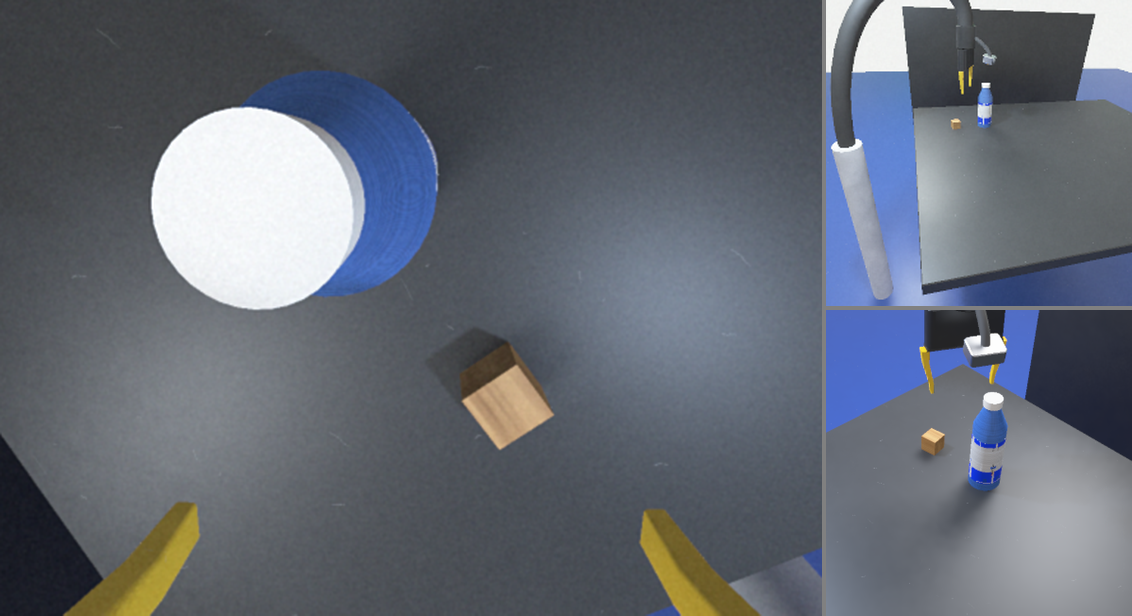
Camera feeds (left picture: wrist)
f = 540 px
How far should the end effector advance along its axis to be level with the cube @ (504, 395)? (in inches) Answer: 4.6 inches forward.
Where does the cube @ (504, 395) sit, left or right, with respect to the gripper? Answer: Right, no doubt.
